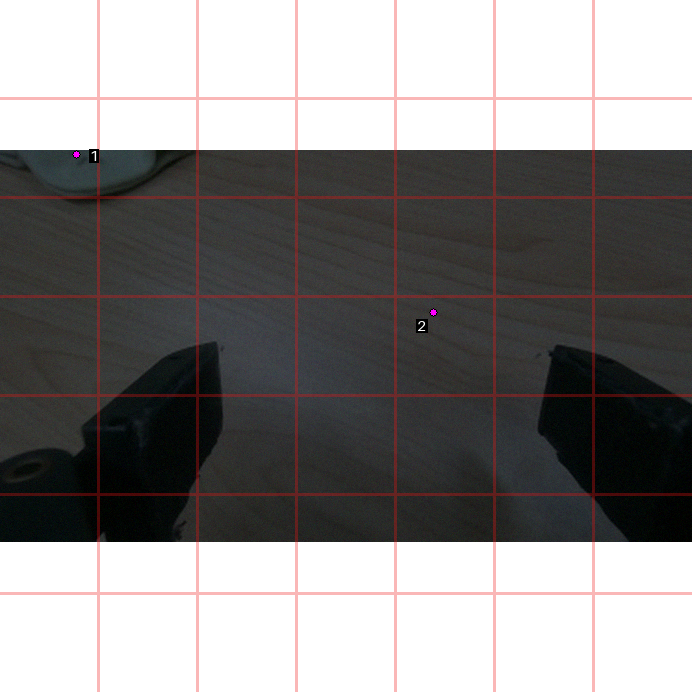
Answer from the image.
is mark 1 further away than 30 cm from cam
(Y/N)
N

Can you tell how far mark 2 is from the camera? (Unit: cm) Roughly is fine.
15 cm

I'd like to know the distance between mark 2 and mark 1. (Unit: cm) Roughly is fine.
20 cm

